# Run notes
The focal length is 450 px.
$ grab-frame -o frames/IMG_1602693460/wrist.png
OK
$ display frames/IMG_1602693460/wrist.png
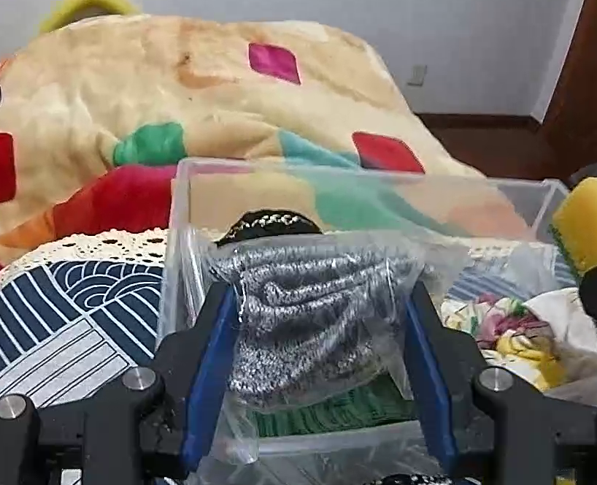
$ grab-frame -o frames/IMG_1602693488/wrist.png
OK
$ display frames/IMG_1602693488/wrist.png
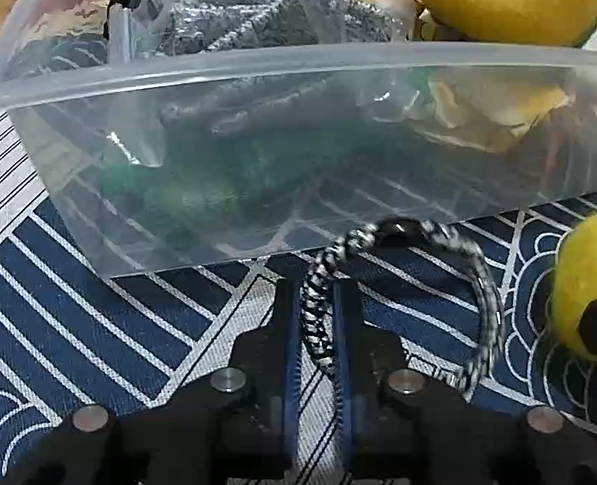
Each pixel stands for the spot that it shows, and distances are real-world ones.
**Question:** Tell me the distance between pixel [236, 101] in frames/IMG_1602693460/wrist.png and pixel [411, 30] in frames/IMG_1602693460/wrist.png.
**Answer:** Estimated: 1.33 metres.

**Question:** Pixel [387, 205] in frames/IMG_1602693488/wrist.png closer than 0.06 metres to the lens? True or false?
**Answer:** False

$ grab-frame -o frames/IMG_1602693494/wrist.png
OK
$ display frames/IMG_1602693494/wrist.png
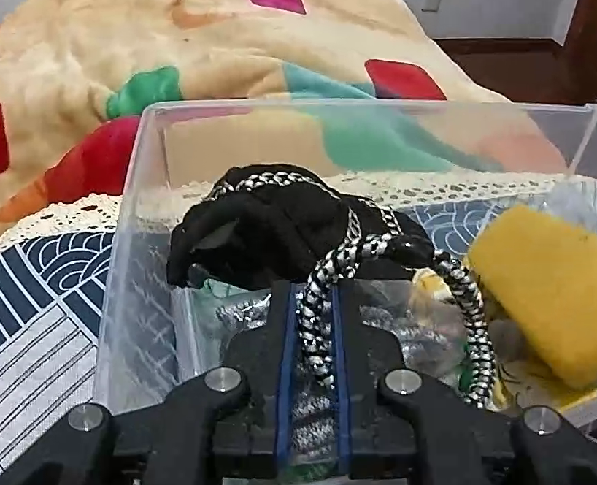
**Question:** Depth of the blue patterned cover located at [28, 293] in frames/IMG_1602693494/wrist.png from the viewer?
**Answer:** About 0.20 metres from the camera.

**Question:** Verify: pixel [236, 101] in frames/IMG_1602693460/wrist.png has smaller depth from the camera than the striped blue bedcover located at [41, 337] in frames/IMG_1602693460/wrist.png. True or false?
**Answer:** False

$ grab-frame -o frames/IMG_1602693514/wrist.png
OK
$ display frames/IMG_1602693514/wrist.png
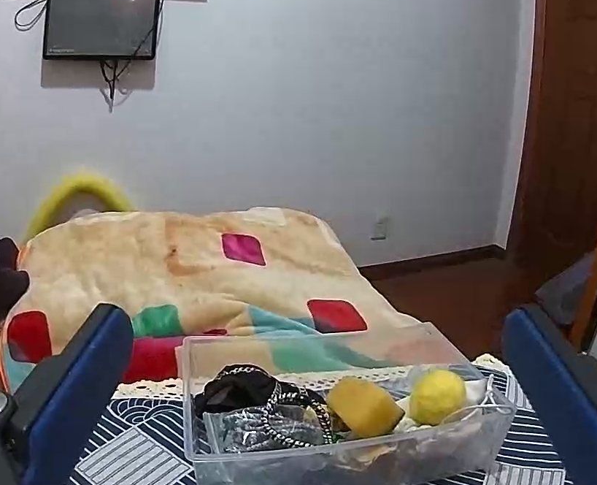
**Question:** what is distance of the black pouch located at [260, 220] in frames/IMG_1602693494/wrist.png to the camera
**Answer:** I'd estimate 0.14 metres.

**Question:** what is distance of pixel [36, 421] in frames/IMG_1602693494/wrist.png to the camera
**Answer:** I'd say 0.15 metres.

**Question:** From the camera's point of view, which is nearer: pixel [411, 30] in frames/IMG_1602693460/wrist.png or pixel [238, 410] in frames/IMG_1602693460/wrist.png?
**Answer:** That's pixel [238, 410] in frames/IMG_1602693460/wrist.png.

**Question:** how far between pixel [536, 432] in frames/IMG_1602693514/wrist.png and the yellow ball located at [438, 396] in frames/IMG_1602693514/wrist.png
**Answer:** They're about 0.16 metres apart.

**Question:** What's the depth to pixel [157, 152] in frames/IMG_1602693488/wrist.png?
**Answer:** The camera is 0.09 metres from pixel [157, 152] in frames/IMG_1602693488/wrist.png.

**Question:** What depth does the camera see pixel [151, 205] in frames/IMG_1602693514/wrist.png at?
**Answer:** It's about 1.61 metres away.

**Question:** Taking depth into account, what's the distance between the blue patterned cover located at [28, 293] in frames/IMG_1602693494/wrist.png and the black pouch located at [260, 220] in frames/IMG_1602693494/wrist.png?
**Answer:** Looks like 0.14 metres.

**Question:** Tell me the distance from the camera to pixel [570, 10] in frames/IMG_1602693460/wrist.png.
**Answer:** 1.72 metres from the camera.

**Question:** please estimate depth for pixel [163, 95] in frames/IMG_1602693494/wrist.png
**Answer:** 0.44 metres or so.

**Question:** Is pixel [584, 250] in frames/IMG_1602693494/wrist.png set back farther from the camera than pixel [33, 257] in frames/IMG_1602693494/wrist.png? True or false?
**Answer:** False

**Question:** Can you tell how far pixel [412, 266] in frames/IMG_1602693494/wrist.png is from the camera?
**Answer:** Pixel [412, 266] in frames/IMG_1602693494/wrist.png sits about 0.14 metres away.

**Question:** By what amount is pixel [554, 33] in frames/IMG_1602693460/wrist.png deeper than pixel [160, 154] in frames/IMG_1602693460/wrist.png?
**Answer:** 1.33 metres more distance.

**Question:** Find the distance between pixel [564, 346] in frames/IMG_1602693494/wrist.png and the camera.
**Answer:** About 0.10 metres from the camera.

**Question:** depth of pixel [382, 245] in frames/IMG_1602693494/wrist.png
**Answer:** About 0.14 metres from the camera.

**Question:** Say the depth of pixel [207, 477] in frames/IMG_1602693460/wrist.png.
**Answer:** Its depth is about 0.14 metres.

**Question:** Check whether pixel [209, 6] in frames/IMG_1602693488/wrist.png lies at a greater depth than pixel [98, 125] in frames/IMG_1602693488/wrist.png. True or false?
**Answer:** True

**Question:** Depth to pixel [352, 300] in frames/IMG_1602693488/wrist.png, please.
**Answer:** 0.11 metres.

